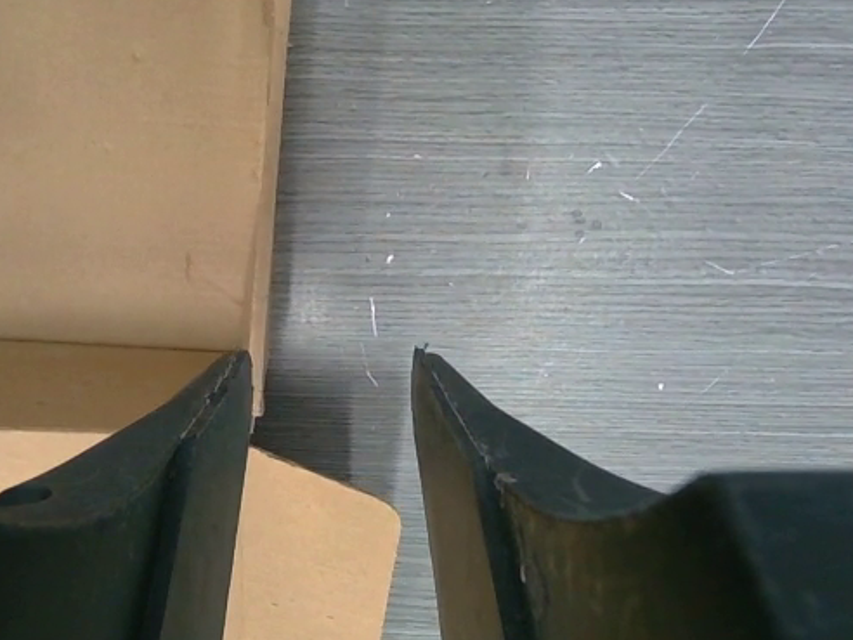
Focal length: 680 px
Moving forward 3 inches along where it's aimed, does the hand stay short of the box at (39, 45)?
Yes
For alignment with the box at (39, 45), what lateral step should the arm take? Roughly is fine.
Left by 11 centimetres
